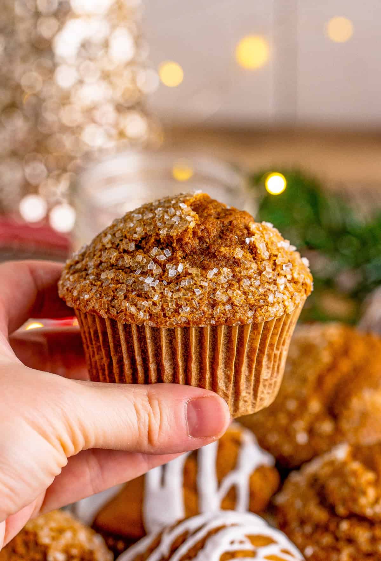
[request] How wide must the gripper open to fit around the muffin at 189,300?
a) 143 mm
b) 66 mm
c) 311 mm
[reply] b) 66 mm
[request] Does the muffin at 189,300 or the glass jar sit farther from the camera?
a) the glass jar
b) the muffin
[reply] a) the glass jar
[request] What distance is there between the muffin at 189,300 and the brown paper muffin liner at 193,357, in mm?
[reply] 21 mm.
